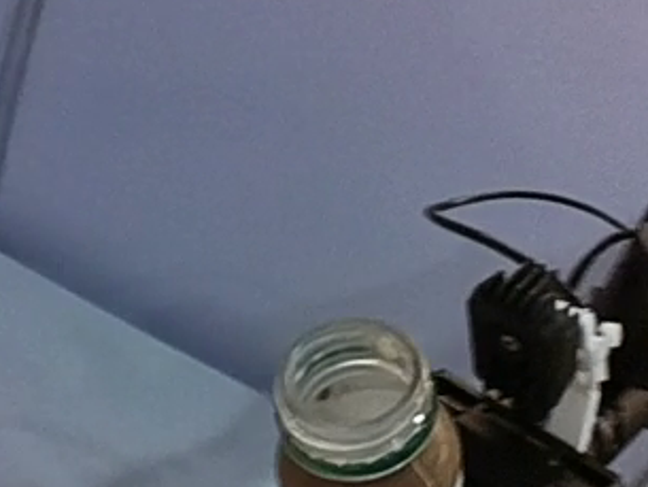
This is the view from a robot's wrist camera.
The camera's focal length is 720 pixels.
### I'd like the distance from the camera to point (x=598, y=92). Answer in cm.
It's 76.4 cm away.

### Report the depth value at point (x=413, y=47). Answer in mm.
Somewhere near 794 mm.

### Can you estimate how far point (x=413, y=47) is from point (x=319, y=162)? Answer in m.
I'd say 0.176 m.

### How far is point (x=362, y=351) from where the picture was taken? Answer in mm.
174 mm or so.

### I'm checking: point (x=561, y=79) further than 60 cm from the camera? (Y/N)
Y

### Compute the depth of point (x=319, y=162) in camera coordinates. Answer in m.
Depth: 0.860 m.

